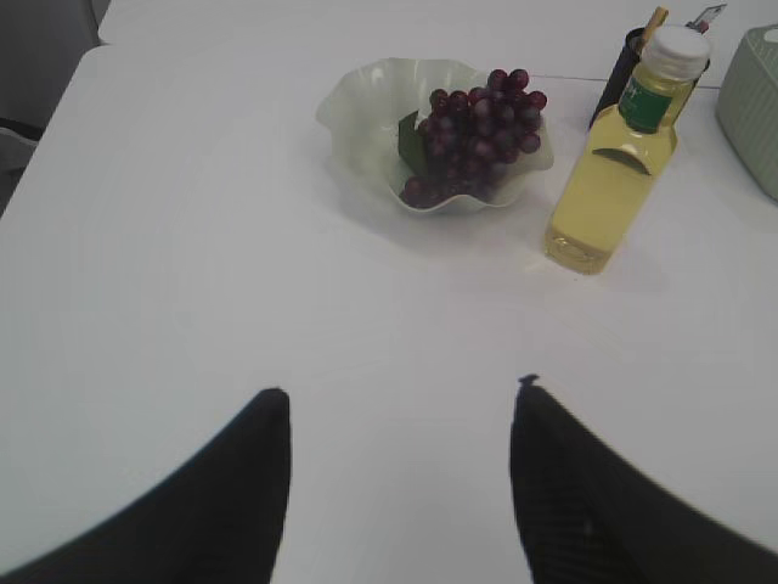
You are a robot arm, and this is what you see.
From end to end, how long is the bottle at <630, 146>, in m? Format: JSON
Answer:
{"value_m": 0.207}
Would a 0.03 metres slot accommodate the bottle at <630, 146> widthwise? Format: JSON
Answer:
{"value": false}
Estimate the distance between the camera and the bottle at <630, 146>. Use m. Format: JSON
Answer:
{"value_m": 0.423}
